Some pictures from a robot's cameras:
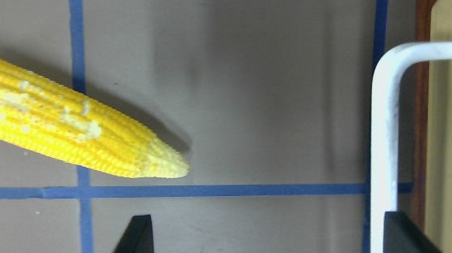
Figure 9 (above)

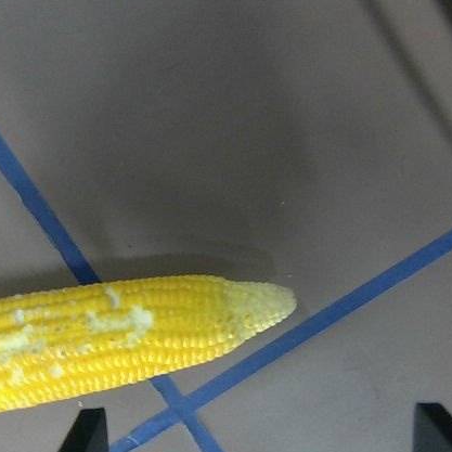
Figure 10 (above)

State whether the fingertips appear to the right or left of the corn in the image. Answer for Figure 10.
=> Right.
